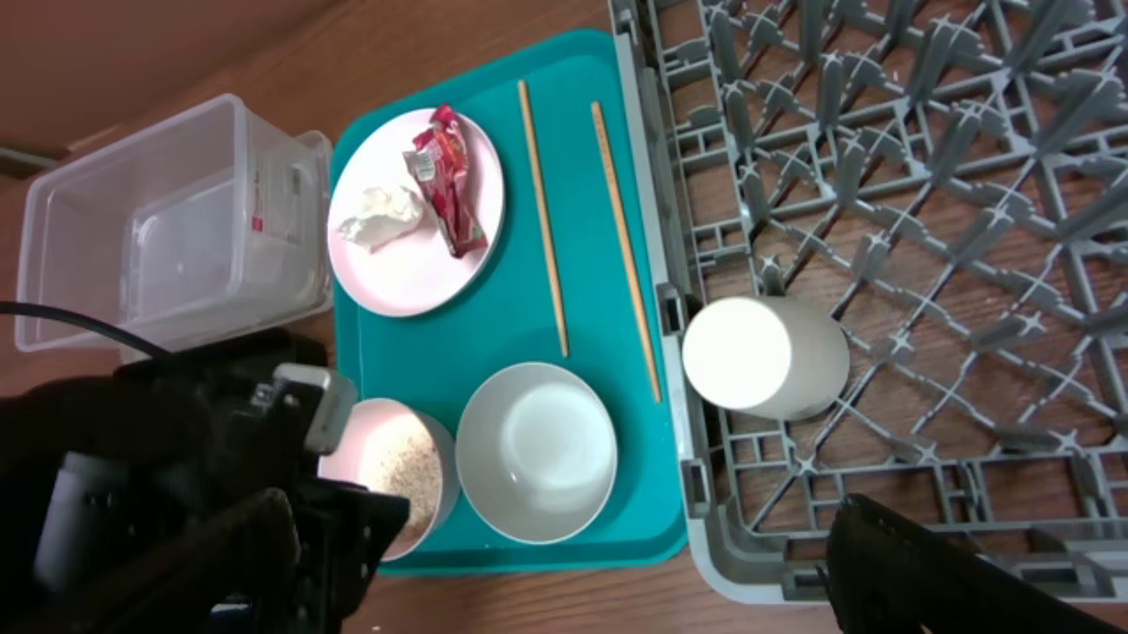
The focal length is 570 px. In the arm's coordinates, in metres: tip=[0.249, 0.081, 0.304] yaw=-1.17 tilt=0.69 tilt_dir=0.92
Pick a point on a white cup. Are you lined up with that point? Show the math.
White cup: at (765, 353)
Where the gripper would land if lowered straight down: (734, 436)
Offset right in the picture: about 0.025 m
Offset up in the picture: about 0.045 m
Picture right, in the arm's axes = (cos(yaw), sin(yaw)) = (cos(-1.17), sin(-1.17)) = (0.390, -0.921)
Picture up, in the arm's axes = (-sin(yaw), cos(yaw)) = (0.921, 0.390)
Move = offset right * picture right + offset up * picture up = 0.025 * (0.390, -0.921) + 0.045 * (0.921, 0.390) = (0.051, -0.005) m
Goal = tip + move = (0.249, 0.081) + (0.051, -0.005) = (0.300, 0.076) m
Length of the move = sqrt(0.051^2 + (-0.005)^2) = 0.051 m
Lined up (within 0.02 m)? 0.051 >= 0.02, so no
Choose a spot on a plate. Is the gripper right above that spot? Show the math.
Plate: at (400, 280)
Where the gripper would land if lowered straight down: (734, 436)
Offset right in the picture: about -0.279 m
Offset up in the picture: about 0.126 m
Picture right, in the arm's axes = (cos(yaw), sin(yaw)) = (cos(-1.17), sin(-1.17)) = (0.390, -0.921)
Picture up, in the arm's axes = (-sin(yaw), cos(yaw)) = (0.921, 0.390)
Move = offset right * picture right + offset up * picture up = -0.279 * (0.390, -0.921) + 0.126 * (0.921, 0.390) = (0.007, 0.306) m
Goal = tip + move = (0.249, 0.081) + (0.007, 0.306) = (0.256, 0.387) m
Length of the move = sqrt(0.007^2 + 0.306^2) = 0.306 m
Lined up (within 0.02 m)? 0.306 >= 0.02, so no
